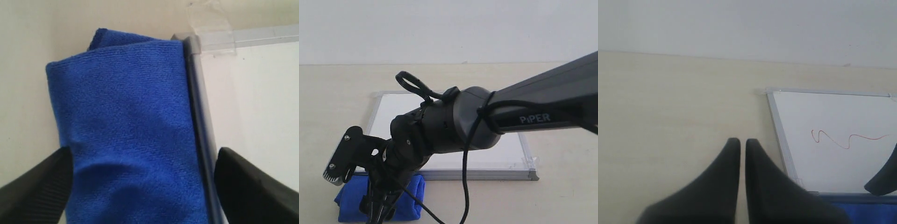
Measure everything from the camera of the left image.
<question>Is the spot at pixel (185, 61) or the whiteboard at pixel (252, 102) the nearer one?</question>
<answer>The spot at pixel (185, 61) is closer to the camera.</answer>
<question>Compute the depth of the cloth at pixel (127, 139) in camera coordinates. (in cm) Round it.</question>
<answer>It's roughly 12 cm from the lens.</answer>
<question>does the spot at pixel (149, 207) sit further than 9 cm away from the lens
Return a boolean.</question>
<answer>true</answer>
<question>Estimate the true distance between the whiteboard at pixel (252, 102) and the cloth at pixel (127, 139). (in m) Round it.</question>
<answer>I'd say 0.10 m.</answer>
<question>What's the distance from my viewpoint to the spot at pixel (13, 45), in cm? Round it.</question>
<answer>It's about 15 cm away.</answer>
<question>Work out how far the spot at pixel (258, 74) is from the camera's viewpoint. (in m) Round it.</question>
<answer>Around 0.17 m.</answer>
